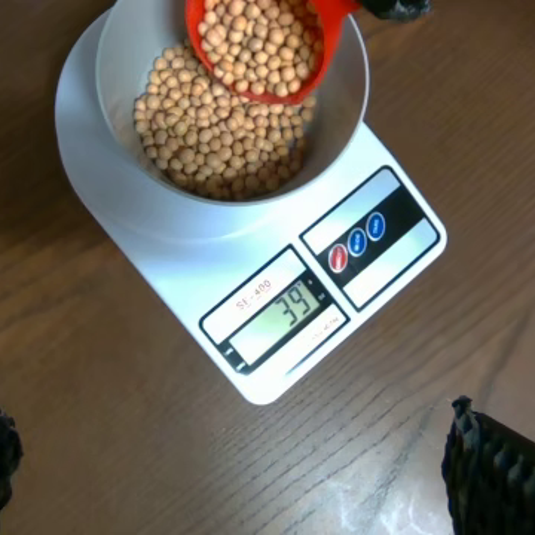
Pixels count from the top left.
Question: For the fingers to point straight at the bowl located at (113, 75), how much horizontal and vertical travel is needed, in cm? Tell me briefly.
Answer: Move 5.5 centimetres to the left and 5.5 centimetres up.

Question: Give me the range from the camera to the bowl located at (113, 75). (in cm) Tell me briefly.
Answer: 21.8 centimetres from the camera.

